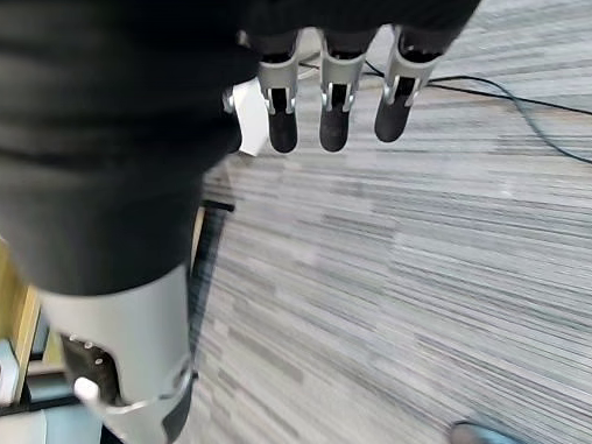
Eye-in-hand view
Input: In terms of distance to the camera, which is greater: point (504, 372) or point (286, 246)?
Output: Point (286, 246).
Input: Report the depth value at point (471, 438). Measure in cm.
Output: 59.9 cm.
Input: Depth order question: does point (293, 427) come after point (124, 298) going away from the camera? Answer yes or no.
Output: Yes.
